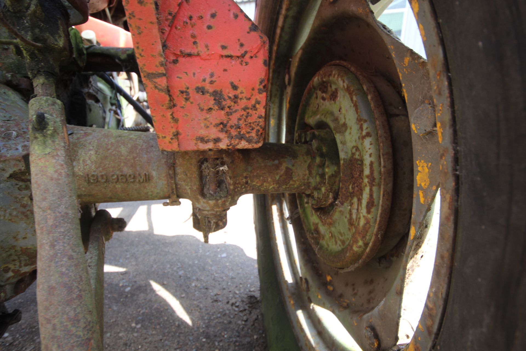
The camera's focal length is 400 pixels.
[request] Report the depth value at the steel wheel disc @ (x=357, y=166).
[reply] approx. 68.3 cm
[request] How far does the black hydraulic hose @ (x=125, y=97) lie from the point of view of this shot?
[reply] approx. 125.2 cm
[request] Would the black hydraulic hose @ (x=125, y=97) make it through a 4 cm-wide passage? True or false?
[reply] true
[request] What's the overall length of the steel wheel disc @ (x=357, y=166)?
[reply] approx. 35.9 cm
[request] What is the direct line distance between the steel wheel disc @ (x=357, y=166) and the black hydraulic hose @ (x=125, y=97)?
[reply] approx. 85.2 cm
